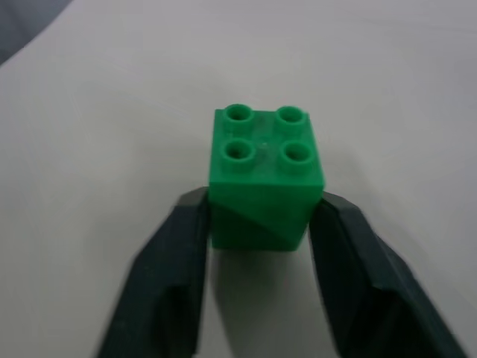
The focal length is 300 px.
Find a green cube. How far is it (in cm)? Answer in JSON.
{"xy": [262, 174], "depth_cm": 8.3}
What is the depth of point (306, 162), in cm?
8.0
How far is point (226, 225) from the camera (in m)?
0.096
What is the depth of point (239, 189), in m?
0.083
